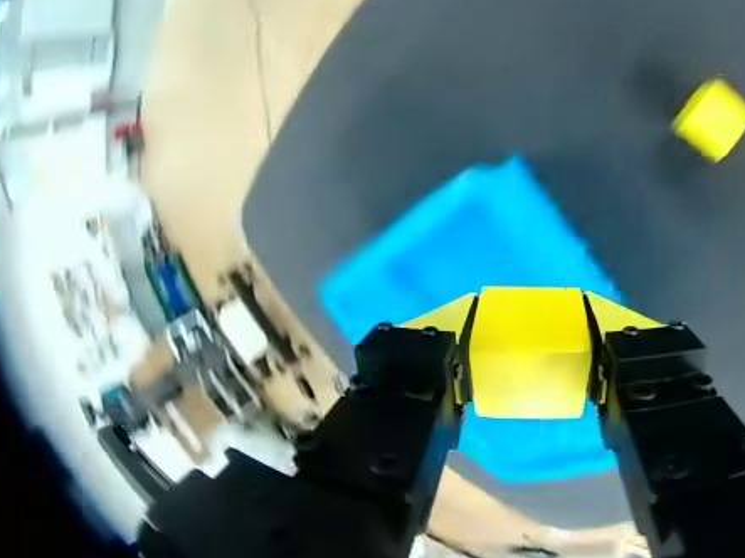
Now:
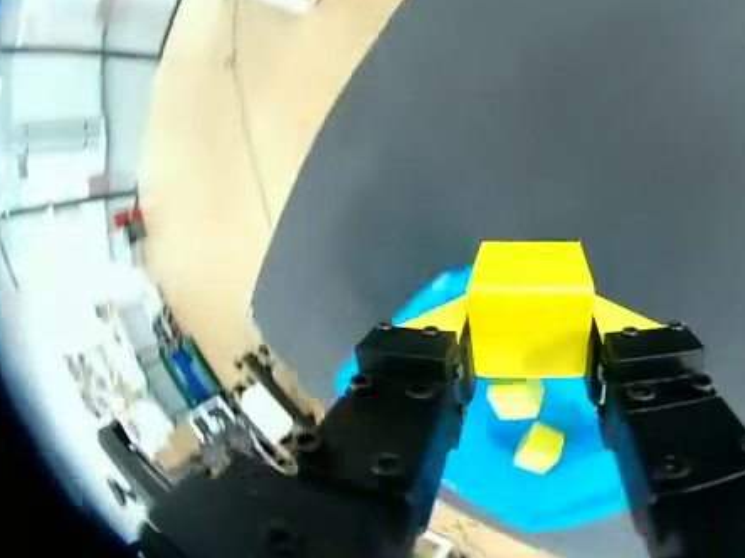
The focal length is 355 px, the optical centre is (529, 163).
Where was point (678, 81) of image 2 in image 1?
[729, 22]
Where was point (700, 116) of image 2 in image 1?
out of view
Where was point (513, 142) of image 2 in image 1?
[551, 52]
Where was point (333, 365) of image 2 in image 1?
[316, 281]
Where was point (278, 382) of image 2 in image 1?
[258, 301]
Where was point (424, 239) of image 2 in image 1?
[437, 146]
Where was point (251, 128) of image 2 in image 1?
[262, 43]
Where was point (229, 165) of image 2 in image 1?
[235, 79]
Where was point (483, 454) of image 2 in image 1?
hidden
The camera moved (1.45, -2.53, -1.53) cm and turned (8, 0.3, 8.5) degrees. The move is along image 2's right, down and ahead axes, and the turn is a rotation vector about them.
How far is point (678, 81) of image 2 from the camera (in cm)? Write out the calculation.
Match in image 1: (729, 22)
Lens distortion: too large to triangulate
Estimated depth ~ 20.8 cm
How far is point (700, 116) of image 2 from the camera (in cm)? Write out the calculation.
Match in image 1: out of view, so can't triangulate
Estimated depth ~ 20.6 cm
